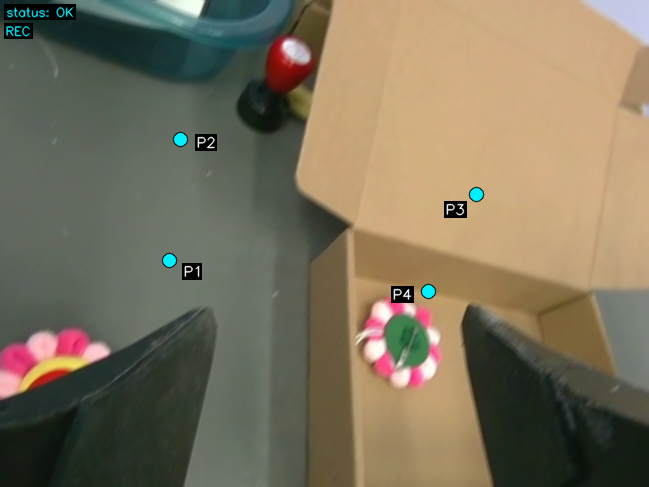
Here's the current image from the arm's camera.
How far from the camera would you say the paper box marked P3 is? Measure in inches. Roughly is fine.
15 in
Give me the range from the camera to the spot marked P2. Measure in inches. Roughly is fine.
15 in
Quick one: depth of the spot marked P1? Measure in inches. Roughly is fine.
13 in
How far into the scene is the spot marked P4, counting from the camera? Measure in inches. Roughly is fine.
17 in
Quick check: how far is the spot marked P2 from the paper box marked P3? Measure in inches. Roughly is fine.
9 in
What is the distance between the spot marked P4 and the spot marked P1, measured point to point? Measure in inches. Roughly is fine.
9 in
